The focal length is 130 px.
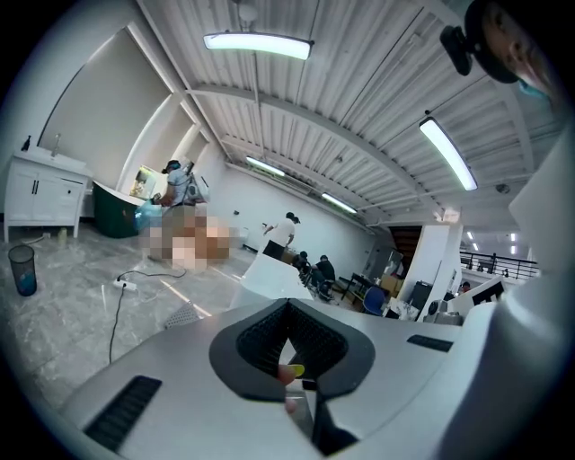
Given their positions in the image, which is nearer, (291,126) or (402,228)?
(291,126)

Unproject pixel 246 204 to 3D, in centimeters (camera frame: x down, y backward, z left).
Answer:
(-99.5, -474.9, 145.3)

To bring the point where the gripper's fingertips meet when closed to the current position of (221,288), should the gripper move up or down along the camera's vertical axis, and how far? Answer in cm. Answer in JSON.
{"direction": "down", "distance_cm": 74.5}

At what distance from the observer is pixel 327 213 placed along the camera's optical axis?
4.940 metres

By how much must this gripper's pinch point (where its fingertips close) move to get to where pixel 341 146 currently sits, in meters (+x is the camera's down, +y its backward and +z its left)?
(-1.597, -2.014, -0.991)

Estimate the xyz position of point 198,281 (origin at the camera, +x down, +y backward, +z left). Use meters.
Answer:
(0.668, -1.564, 1.183)

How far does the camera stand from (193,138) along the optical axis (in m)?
2.501

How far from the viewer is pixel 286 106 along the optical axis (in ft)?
5.199

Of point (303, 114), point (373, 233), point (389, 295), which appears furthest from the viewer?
point (373, 233)

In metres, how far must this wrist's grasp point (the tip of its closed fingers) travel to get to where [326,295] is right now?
3.580

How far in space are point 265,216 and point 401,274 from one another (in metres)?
5.529

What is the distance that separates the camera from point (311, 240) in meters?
4.890

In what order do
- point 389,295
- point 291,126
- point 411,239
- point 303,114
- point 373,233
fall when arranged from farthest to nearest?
point 373,233 → point 411,239 → point 389,295 → point 291,126 → point 303,114

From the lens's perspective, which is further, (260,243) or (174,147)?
(260,243)

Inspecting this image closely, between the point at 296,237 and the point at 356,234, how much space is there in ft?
7.867

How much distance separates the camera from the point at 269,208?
480.2cm

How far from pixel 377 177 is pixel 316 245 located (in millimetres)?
3103

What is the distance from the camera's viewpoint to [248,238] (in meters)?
4.768

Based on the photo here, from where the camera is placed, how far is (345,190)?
3421 mm

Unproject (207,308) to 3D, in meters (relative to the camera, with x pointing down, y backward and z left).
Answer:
(0.821, -1.213, 0.838)

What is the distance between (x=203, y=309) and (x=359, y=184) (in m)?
3.759

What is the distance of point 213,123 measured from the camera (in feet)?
8.266

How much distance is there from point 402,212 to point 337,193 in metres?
1.957

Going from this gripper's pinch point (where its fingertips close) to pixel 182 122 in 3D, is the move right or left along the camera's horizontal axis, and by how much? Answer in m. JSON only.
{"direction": "left", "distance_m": 2.255}

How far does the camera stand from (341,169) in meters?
2.771

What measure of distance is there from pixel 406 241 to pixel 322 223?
2947 millimetres

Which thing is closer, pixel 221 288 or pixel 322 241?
pixel 221 288
